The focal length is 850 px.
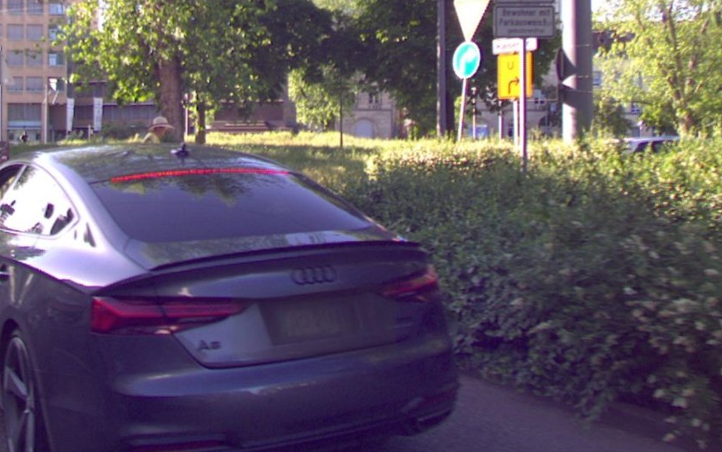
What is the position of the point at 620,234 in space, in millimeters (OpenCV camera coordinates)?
(1329, 26, 4751)

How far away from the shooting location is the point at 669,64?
199ft

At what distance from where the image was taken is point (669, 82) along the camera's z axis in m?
62.2

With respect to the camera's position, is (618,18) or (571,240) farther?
(618,18)

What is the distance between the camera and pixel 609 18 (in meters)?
57.6

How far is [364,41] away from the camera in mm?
38663

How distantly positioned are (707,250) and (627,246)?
0.37 m

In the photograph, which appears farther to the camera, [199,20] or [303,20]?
[303,20]

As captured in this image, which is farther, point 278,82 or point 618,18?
point 618,18

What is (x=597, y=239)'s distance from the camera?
5.19 m

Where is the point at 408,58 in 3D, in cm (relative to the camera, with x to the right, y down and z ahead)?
(186, -649, 3412)

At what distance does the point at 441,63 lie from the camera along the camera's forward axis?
112 feet

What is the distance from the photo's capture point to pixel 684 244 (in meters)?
4.67

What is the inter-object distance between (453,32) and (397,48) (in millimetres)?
2192

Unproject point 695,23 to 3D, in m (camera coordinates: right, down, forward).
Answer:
(21.06, -12.76, 57.30)

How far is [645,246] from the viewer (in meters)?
4.69

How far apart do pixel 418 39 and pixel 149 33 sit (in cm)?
1104

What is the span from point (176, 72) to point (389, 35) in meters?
10.3

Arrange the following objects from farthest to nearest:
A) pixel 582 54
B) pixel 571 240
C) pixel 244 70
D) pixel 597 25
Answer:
pixel 597 25 → pixel 244 70 → pixel 582 54 → pixel 571 240

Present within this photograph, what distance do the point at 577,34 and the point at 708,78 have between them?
88.1 ft

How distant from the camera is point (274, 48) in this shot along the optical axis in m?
35.2

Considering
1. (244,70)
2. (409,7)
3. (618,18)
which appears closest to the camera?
(244,70)

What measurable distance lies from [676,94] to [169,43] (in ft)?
146
